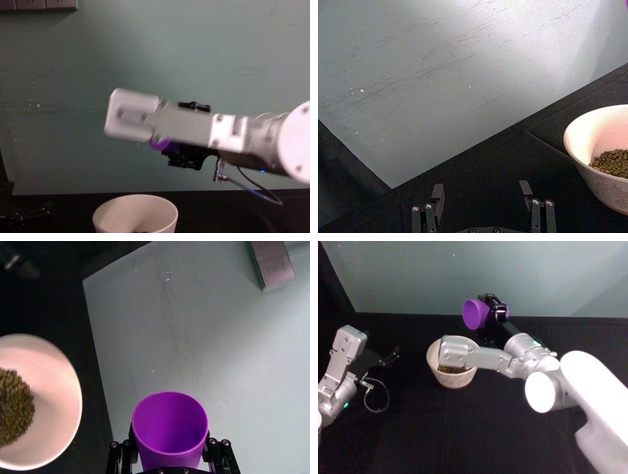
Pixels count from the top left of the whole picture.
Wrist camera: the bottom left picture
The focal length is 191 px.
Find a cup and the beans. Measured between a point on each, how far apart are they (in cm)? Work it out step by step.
Cup: pixel (169, 423), depth ≈ 16.2 cm
Beans: pixel (12, 406), depth ≈ 22.6 cm
Gap in the image plane ≈ 18.3 cm
Depth gap = 22.6 - 16.2 = 6.4 cm
Total distance = sqrt(gap in the image plane^2 + depth gap^2) = sqrt(18.3^2 + 6.4^2) = 19.4 cm
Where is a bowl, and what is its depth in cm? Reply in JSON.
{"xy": [53, 387], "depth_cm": 25.7}
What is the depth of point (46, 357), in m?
0.234
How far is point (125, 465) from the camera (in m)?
0.117
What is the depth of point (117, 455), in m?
0.125
